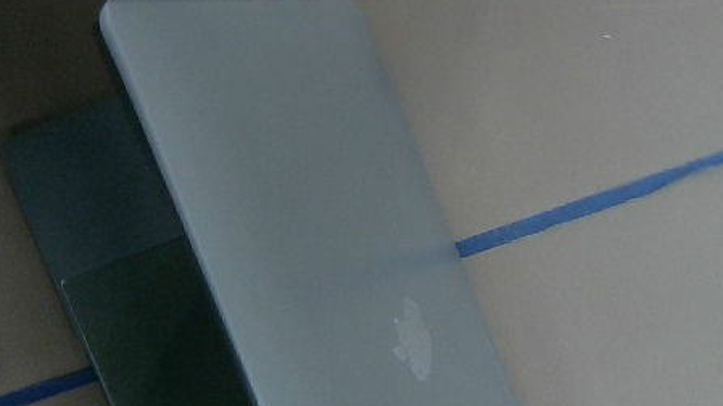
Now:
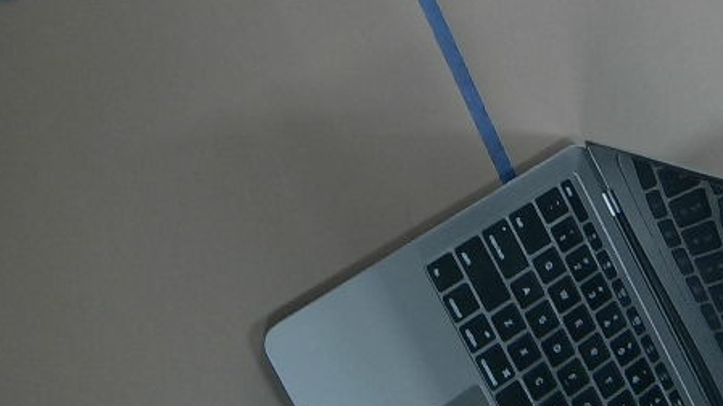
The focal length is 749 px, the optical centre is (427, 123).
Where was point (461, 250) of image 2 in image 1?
out of view
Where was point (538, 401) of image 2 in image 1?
out of view
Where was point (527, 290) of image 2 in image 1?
out of view
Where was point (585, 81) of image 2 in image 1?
out of view
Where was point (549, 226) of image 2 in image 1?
out of view
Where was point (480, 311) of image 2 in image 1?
out of view
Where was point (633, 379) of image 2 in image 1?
out of view
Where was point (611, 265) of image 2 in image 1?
out of view
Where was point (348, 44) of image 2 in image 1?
out of view
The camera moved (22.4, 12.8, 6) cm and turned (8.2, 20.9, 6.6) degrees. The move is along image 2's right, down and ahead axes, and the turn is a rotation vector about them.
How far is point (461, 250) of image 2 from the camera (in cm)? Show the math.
Match in image 1: out of view, so can't triangulate
Estimated depth: about 41.6 cm
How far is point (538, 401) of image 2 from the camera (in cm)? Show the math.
Match in image 1: out of view, so can't triangulate
Estimated depth: about 42.3 cm
